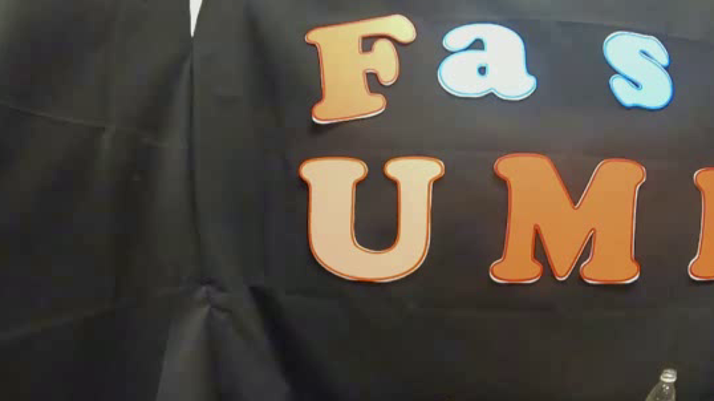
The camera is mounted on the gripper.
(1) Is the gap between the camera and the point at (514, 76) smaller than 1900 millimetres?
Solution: Yes.
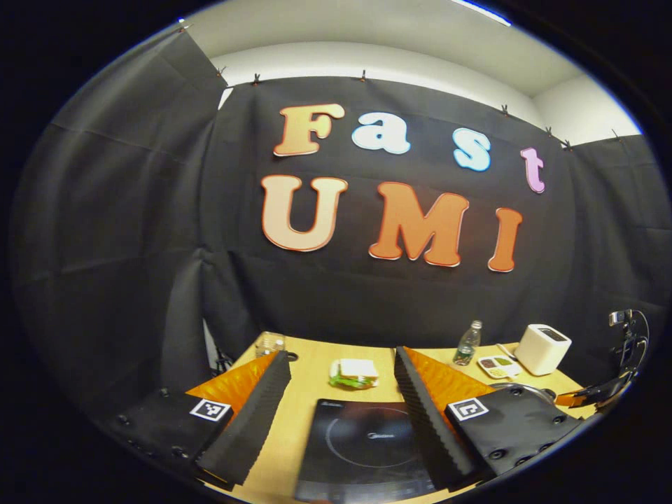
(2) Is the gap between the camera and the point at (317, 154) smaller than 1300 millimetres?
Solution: Yes.
